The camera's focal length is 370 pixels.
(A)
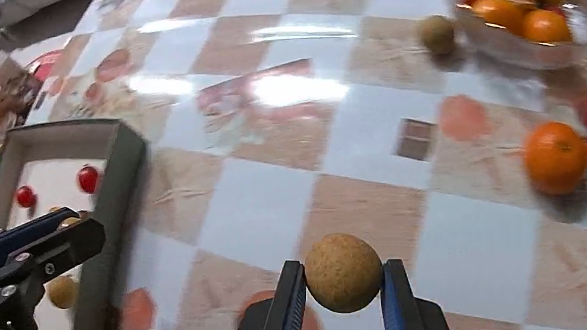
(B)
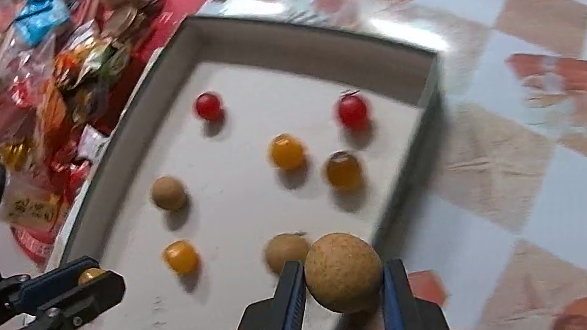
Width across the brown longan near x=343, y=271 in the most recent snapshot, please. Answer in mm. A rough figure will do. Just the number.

25

